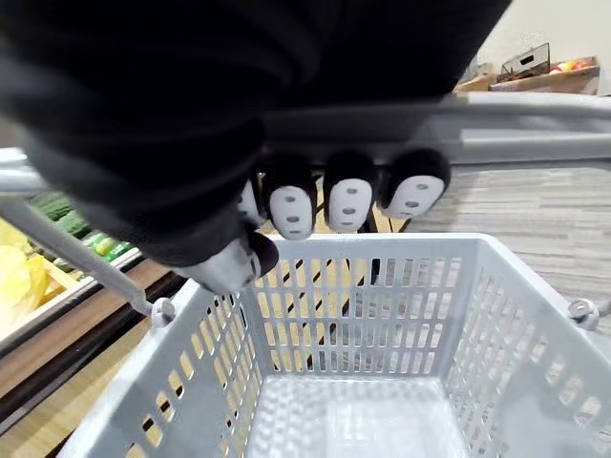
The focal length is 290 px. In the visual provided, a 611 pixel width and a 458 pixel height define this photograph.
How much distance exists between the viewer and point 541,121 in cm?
7.1

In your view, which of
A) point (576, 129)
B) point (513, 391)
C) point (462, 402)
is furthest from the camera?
point (462, 402)

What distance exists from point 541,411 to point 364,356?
184mm

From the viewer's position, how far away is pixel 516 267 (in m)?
0.213

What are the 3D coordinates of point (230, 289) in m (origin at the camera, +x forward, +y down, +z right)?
(0.102, 0.017, -0.024)

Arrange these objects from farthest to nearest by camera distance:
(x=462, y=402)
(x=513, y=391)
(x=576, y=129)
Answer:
(x=462, y=402)
(x=513, y=391)
(x=576, y=129)

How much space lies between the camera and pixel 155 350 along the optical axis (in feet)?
0.552

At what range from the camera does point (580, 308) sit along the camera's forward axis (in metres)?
0.154

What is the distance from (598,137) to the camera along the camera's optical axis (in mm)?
73

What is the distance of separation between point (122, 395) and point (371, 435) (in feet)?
0.848

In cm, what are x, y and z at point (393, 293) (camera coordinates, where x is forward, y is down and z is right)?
(30.2, 5.6, 10.0)

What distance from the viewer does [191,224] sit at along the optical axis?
6.5 cm

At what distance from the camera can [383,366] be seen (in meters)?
0.345

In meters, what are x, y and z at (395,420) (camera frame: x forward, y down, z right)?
(0.308, 0.192, 0.105)

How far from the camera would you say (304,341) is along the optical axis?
1.128ft

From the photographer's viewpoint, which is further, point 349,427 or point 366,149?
point 349,427

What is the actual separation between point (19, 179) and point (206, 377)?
18.5 centimetres

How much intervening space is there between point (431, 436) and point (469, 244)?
0.198 m

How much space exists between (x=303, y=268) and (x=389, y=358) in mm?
149

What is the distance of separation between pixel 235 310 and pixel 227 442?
0.367 ft

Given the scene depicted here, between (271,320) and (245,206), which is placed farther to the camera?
(271,320)

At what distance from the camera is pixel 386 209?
3.61 inches

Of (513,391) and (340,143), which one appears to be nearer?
(340,143)
